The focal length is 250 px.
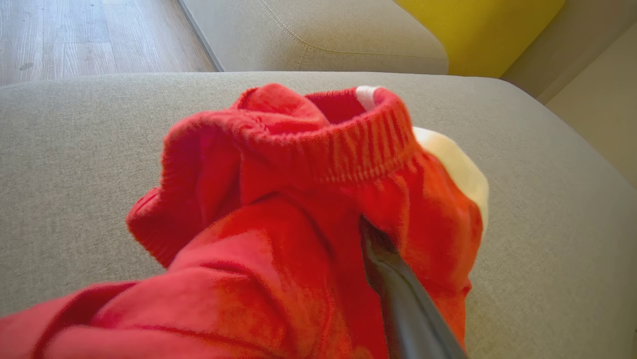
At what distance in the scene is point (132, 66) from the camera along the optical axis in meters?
0.759

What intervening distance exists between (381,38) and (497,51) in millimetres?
415

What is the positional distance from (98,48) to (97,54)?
0.122 feet

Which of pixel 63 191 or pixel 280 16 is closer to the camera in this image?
pixel 63 191

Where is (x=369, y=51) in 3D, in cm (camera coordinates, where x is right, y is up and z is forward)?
(10.1, 25.1, 48.2)

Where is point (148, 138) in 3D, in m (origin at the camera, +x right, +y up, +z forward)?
(-0.133, 0.032, 0.190)

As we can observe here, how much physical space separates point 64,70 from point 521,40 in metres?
1.310

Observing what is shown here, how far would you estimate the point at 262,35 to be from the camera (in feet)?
1.608

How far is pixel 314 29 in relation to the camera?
0.459 metres

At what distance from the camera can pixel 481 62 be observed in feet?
2.276

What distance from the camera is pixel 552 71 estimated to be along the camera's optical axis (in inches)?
26.95

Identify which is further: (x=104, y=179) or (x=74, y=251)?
(x=104, y=179)

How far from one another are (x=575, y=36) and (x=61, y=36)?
60.43 inches

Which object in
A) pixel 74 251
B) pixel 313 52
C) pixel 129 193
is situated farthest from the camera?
pixel 313 52

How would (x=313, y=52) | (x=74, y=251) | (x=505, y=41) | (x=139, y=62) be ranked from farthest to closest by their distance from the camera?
(x=139, y=62) → (x=505, y=41) → (x=313, y=52) → (x=74, y=251)

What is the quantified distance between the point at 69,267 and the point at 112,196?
0.047 m

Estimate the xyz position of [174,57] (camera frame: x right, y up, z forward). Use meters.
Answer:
(-0.501, 0.425, 0.849)

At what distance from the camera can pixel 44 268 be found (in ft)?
0.413

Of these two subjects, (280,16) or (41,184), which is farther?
(280,16)

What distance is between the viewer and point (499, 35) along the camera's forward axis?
0.636m

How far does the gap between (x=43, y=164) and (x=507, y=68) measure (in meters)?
1.044

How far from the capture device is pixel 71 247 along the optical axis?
135 mm

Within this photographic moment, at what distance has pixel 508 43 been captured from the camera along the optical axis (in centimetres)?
66.8
